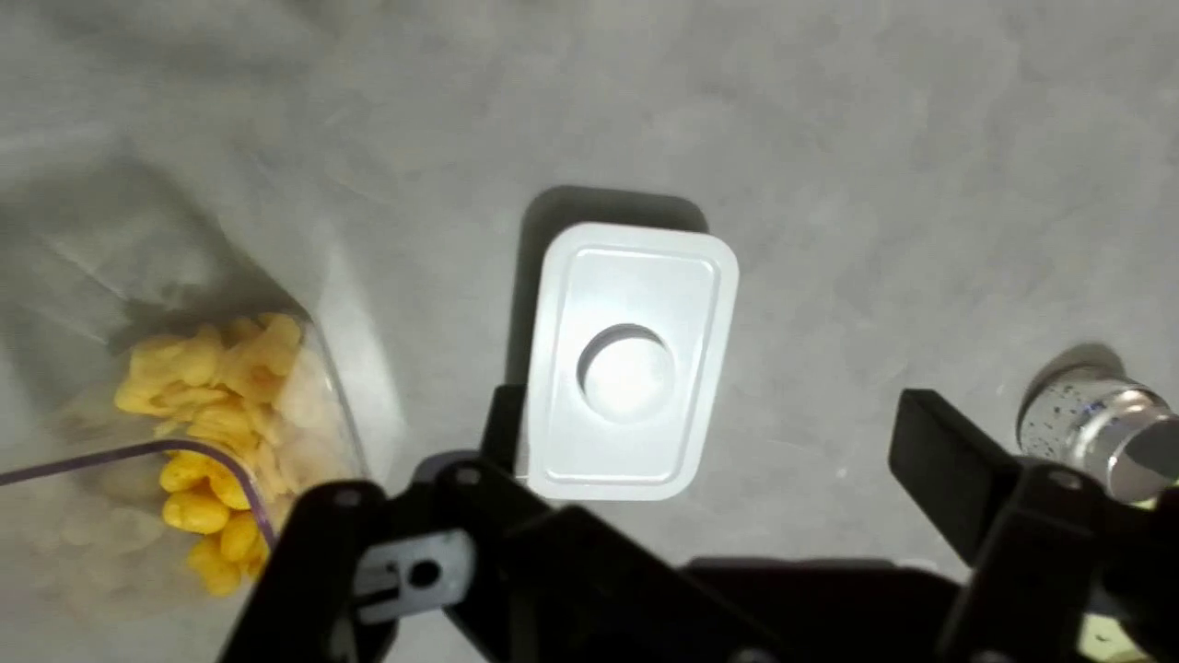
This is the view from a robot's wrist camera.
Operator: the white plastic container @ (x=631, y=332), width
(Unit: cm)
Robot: approx. 11 centimeters
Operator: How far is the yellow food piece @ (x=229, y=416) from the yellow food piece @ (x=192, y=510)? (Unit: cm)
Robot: approx. 7 centimeters
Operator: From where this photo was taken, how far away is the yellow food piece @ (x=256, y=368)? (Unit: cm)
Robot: approx. 31 centimeters
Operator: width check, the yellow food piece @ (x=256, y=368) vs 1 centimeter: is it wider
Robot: yes
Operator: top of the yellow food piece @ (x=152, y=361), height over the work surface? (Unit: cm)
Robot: approx. 4 centimeters
